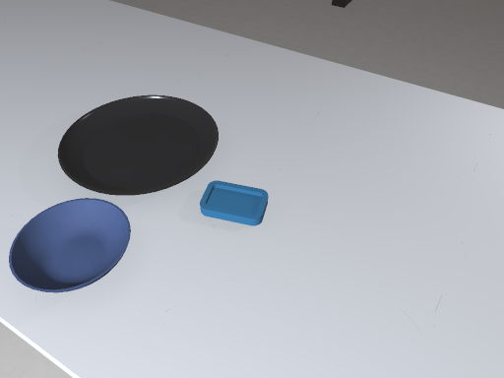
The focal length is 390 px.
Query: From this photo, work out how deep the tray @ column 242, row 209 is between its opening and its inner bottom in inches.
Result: 0.3 inches
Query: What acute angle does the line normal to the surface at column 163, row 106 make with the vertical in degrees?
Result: 27 degrees
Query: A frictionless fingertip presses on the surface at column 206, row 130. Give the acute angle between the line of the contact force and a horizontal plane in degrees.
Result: 64 degrees
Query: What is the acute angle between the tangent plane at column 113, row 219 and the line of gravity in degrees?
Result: 38 degrees
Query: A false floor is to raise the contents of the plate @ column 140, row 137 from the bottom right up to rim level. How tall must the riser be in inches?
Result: 0.8 inches
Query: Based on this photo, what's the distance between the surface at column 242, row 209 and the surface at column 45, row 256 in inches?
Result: 11.1 inches
